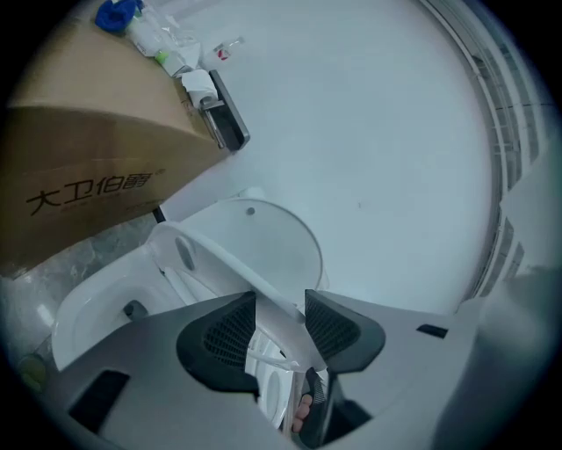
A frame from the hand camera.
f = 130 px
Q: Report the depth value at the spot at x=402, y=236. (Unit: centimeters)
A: Close to 54.4 centimeters.
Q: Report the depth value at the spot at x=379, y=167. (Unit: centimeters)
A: Close to 45.9 centimeters.
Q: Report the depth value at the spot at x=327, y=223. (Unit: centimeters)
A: Close to 55.7 centimeters.
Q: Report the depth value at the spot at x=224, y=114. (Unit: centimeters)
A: Close to 31.3 centimeters.
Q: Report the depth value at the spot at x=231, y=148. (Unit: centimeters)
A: Close to 40.3 centimeters.
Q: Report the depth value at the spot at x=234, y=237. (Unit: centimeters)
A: Close to 27.2 centimeters.
